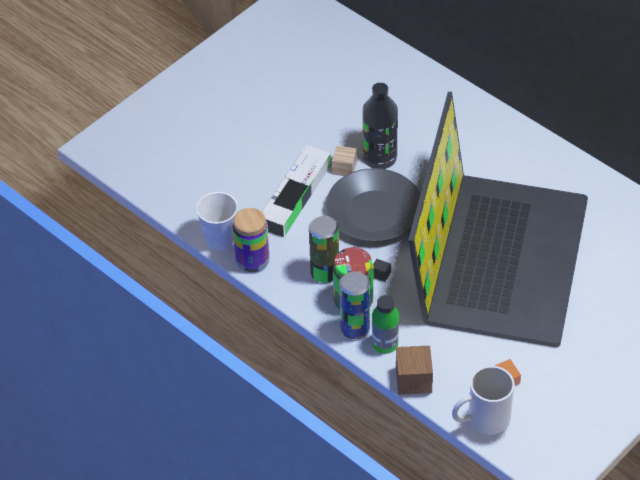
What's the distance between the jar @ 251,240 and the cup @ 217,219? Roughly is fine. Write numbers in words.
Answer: fifteen centimetres
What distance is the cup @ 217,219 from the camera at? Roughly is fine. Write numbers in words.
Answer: three hundred thirty-seven centimetres
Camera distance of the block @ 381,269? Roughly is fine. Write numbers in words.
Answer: three hundred twenty-nine centimetres
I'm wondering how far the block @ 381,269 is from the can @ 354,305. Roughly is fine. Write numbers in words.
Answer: sixteen centimetres
